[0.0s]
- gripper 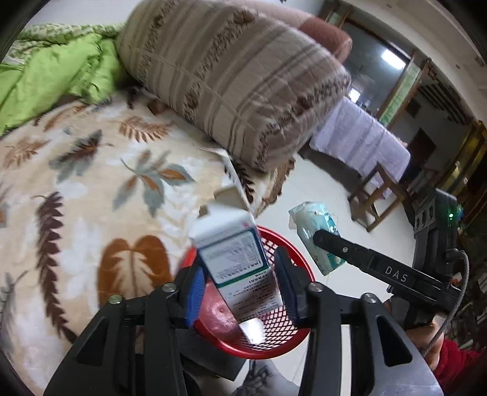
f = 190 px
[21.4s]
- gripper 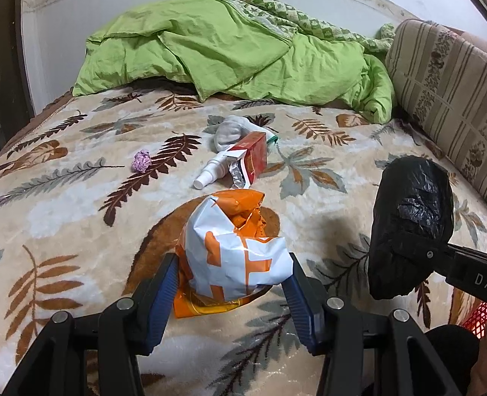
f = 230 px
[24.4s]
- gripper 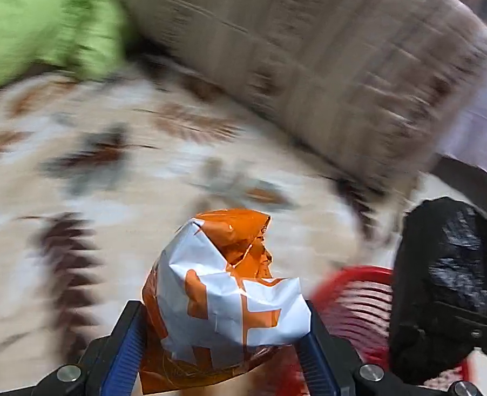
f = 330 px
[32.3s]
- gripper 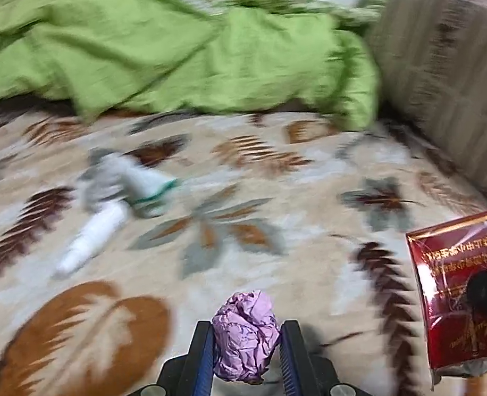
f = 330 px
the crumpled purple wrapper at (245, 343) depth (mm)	102
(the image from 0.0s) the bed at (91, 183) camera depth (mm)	235
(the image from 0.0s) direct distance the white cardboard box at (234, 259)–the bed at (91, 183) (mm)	292
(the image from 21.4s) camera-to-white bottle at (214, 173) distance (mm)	298
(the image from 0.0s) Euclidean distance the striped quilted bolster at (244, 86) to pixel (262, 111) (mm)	74
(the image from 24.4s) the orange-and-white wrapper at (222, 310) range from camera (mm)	81
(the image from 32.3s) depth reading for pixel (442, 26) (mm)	549
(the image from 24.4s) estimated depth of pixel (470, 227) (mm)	169
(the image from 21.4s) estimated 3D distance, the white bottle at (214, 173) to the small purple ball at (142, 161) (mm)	105
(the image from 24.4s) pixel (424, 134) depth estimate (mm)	387
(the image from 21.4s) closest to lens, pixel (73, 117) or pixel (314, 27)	pixel (73, 117)
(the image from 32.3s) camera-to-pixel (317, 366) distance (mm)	85
